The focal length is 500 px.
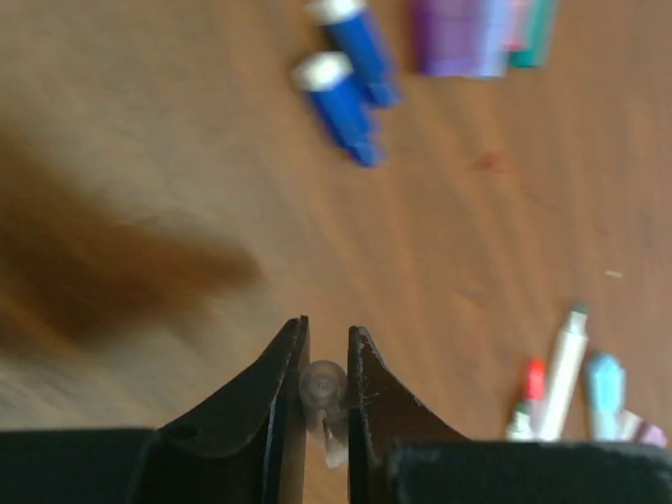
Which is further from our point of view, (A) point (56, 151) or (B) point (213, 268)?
(B) point (213, 268)

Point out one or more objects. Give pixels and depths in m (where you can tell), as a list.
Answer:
- loose caps (345,70): 0.156 m
- small clear cap (322,387)
- desk (106,83): 0.128 m

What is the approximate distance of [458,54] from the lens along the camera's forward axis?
0.582ft

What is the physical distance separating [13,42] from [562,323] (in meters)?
0.308

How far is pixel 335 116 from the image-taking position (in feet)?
0.525

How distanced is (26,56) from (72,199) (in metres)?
0.035

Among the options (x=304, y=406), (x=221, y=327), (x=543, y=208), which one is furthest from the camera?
(x=543, y=208)

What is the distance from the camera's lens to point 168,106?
0.453 ft

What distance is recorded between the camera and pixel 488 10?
190mm

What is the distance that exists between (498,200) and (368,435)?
0.623 ft

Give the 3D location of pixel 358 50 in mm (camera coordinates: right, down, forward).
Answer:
(7, -63, 155)

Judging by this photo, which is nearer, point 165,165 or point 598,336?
point 165,165

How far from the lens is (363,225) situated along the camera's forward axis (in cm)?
19.1

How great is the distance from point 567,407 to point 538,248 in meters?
0.149

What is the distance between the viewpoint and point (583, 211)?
0.951 ft

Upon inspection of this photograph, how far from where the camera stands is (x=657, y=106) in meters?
0.315

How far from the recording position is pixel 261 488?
2.51 inches

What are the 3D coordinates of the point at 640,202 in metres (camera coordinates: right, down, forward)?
(0.212, -0.035, 0.336)
